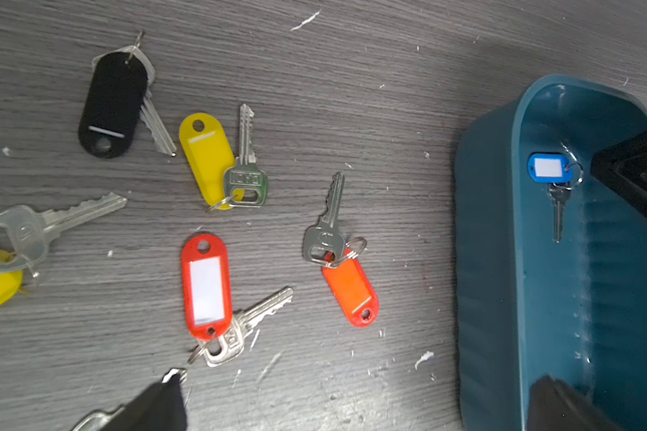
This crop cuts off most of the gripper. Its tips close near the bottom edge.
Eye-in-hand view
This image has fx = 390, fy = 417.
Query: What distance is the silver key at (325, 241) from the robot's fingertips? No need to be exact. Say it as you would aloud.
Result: Thirteen centimetres
